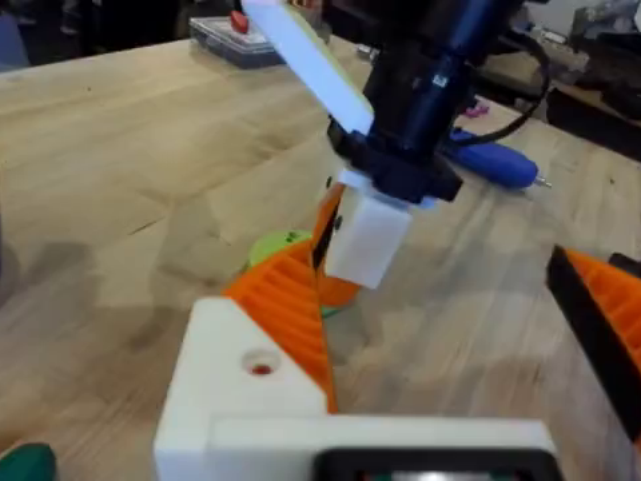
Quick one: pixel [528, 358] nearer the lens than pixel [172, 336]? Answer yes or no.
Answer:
No.
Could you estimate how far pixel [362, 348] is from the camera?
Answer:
Around 36.6 centimetres.
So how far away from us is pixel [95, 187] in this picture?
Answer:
Around 44.3 centimetres.
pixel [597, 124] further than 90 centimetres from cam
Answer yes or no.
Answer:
Yes.
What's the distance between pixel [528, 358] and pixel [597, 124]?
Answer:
Around 150.9 centimetres.
